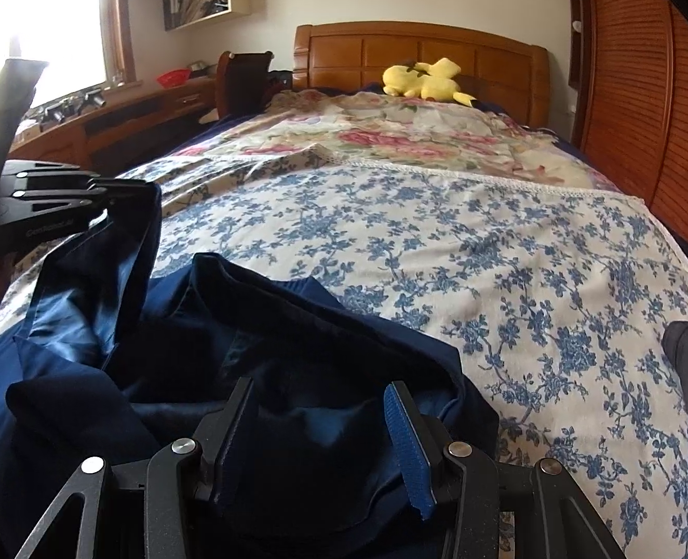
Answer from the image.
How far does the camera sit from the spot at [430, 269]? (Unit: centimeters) I'd estimate 34.4 cm.
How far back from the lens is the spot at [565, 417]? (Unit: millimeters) It's 194 mm away.
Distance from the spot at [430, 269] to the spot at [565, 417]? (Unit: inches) That's roughly 8.2 in.
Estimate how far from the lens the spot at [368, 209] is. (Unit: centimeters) It's roughly 47.9 cm from the lens.
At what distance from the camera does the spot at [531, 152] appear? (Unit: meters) That's 0.827 m.
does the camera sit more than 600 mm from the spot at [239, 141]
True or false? True
